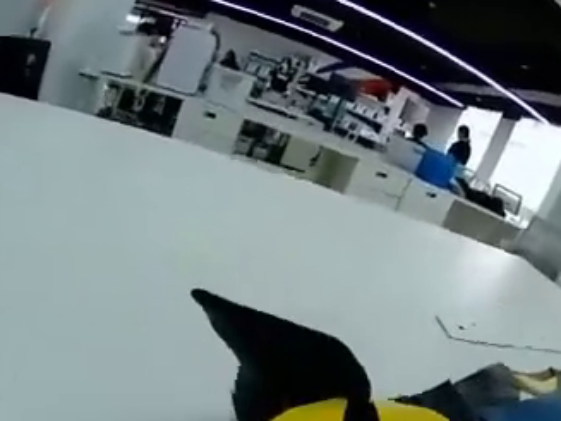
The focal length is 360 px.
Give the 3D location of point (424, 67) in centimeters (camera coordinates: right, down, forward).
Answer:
(241.5, -259.4, 571.1)

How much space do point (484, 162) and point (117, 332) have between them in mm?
6454

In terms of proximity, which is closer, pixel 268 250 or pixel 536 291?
pixel 268 250

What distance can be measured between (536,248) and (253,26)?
5593 millimetres

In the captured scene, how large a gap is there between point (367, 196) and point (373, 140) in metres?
3.60

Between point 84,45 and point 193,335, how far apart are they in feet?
8.11

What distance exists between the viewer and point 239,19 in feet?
18.95

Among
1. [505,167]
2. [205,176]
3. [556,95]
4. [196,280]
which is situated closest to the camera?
[196,280]

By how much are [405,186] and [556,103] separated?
3836mm

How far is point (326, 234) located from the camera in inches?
24.15

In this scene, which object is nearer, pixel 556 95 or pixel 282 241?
pixel 282 241

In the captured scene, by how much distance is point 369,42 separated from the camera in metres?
5.68

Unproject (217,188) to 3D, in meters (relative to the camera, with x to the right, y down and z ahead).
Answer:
(-0.115, -0.041, 0.649)

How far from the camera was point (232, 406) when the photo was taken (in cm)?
21.9

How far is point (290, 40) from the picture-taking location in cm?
597.4

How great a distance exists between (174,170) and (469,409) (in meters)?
0.60

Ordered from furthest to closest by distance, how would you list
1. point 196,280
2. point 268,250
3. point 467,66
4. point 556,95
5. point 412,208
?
1. point 467,66
2. point 556,95
3. point 412,208
4. point 268,250
5. point 196,280

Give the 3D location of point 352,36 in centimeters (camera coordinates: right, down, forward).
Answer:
(110.9, -304.4, 572.4)

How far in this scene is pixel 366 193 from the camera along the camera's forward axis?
2.30 meters

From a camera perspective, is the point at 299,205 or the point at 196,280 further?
the point at 299,205

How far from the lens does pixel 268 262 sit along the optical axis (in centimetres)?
44.6

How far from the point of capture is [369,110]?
5651mm

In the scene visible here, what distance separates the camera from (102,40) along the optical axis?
1943mm
